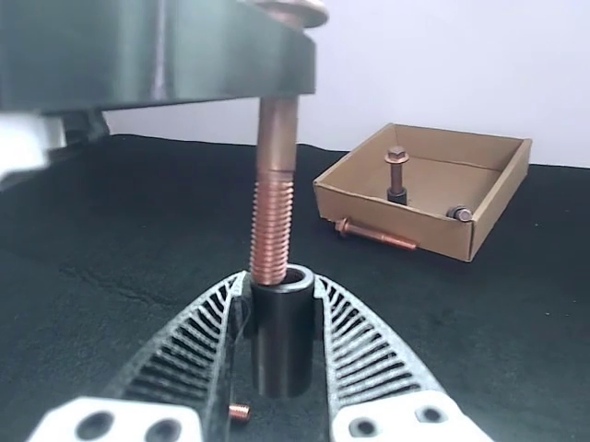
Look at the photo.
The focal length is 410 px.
closer: the dark sleeve near x=281, y=342 or the point at x=314, y=409 - The dark sleeve near x=281, y=342.
camera depth of the point at x=517, y=427 - 0.22 m.
true distance the dark sleeve near x=281, y=342 to the point at x=156, y=297 - 0.28 m.
sensor-to-point at x=575, y=122 distance - 0.47 m.
3D distance between the point at x=109, y=201 and the point at x=517, y=427 - 0.52 m.
depth at the point at x=109, y=201 - 0.56 m.
